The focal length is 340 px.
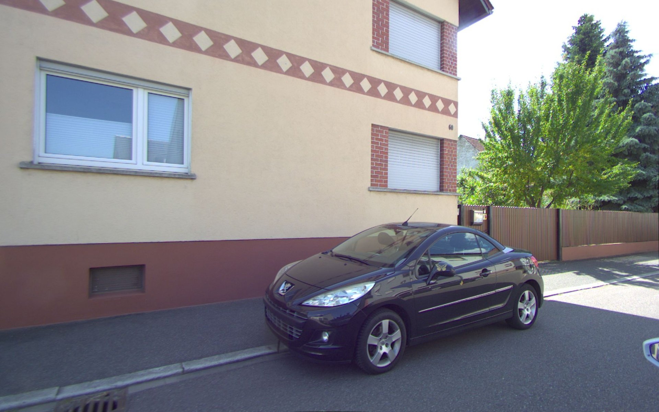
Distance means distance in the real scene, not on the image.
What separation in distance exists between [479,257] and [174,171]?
14.7ft

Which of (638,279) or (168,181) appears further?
(638,279)

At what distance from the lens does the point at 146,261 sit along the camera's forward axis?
479cm

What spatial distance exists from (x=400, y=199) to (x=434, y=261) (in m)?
3.92

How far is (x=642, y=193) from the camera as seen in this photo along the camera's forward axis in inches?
581

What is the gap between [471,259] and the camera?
404 centimetres

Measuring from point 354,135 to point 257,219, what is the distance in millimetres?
2565

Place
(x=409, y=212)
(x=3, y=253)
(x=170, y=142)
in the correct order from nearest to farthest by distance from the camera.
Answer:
(x=3, y=253) < (x=170, y=142) < (x=409, y=212)

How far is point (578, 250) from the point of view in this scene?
11918 millimetres

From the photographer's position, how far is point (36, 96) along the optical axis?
4280mm

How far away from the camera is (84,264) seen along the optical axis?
4.45 m

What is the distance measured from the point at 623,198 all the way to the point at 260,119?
658 inches

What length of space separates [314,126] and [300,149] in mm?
544

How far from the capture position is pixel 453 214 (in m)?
8.47

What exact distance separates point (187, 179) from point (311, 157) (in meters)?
2.20

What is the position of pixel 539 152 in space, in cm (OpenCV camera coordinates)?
(749, -196, 1221)

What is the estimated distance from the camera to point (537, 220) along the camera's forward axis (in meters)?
10.7

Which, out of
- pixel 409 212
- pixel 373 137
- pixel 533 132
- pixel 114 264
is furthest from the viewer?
pixel 533 132

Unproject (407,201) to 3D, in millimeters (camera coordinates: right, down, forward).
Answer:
(1705, -161, 7620)

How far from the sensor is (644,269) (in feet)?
31.2

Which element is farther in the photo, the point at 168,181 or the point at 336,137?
the point at 336,137

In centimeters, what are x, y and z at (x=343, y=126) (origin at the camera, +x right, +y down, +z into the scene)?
(22, -156, 668)

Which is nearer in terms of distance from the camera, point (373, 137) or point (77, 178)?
point (77, 178)
